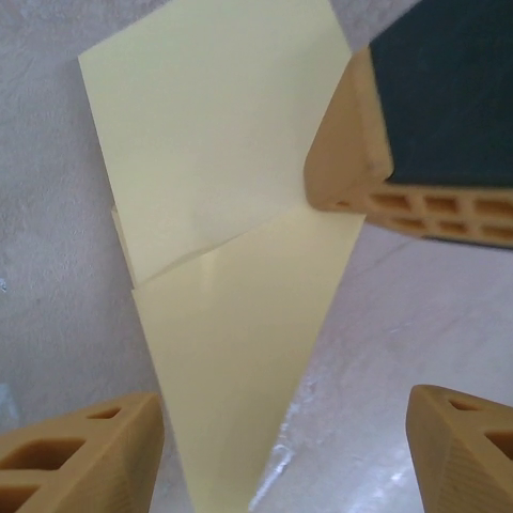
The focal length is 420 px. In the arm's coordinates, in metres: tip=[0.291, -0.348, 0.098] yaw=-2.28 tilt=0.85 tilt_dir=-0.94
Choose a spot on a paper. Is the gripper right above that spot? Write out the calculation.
Paper: pixel (233, 317)
Going straight down, the gripper lands at: (250, 407)
Error right in the image ~ -0.007 m
Error up in the image ~ 0.026 m
Image right, in the arm's axes = (cos(yaw), sin(yaw)) = (cos(-2.28), sin(-2.28)) = (-0.651, -0.759)
Image up, in the arm's axes = (-sin(yaw), cos(yaw)) = (0.759, -0.651)
Move = error right * image right + error up * image up = -0.007 * (-0.651, -0.759) + 0.026 * (0.759, -0.651) = (0.024, -0.012) m
Target = tip + move = (0.291, -0.348) + (0.024, -0.012) = (0.315, -0.360) m
Distance to move = sqrt(0.024**2 + (-0.012)**2) = 0.027 m
Lined up (within 0.02 m)? 0.027 >= 0.02, so no
